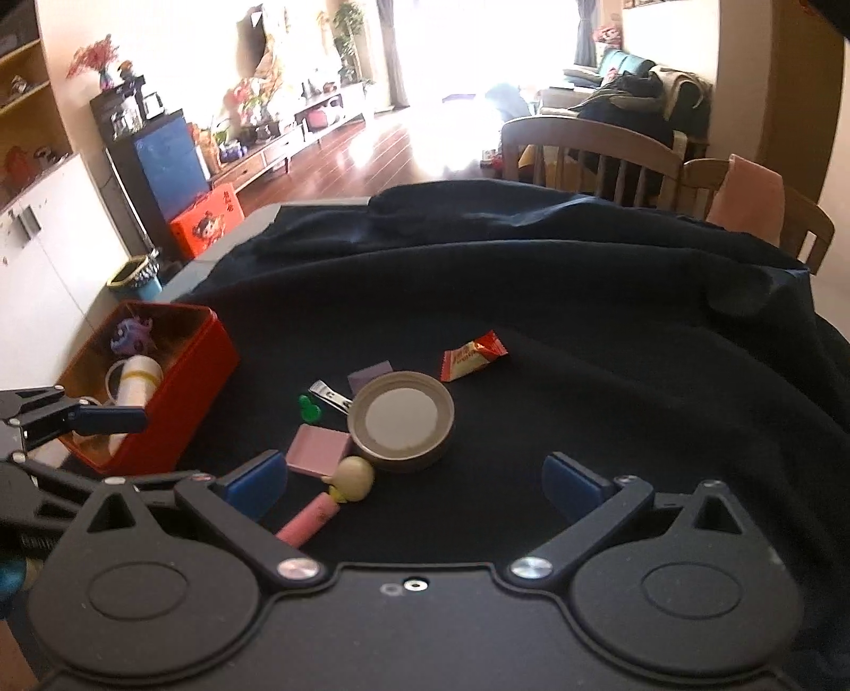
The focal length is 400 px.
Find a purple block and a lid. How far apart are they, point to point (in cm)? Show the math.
Purple block: pixel (358, 380), depth: about 31.9 cm
Lid: pixel (402, 413), depth: about 28.5 cm
Offset in the image plane: about 4.3 cm
Depth offset = 31.9 - 28.5 = 3.4 cm
Straight-line distance = sqrt(offset in the image plane^2 + depth offset^2) = sqrt(4.3^2 + 3.4^2) = 5.5 cm
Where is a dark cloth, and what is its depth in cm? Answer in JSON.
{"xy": [671, 348], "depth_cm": 29.5}
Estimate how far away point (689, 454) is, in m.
0.229
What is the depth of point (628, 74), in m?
1.390
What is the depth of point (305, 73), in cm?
291.4
